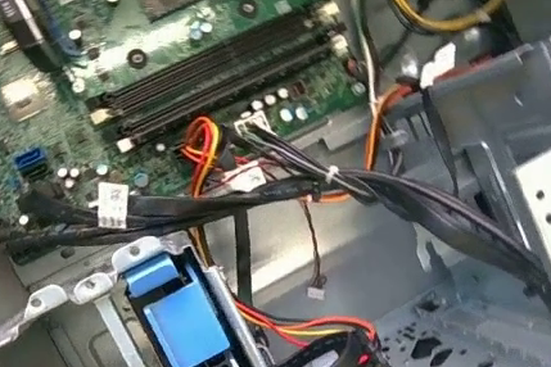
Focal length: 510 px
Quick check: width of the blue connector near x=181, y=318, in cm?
Looks like 2.2 cm.

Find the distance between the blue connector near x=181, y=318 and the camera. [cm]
17.3 cm.

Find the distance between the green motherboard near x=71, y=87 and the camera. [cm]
29.7 cm.

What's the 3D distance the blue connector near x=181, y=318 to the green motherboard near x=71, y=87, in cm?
Looks like 18.5 cm.

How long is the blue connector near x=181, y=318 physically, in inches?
close to 1.6 in

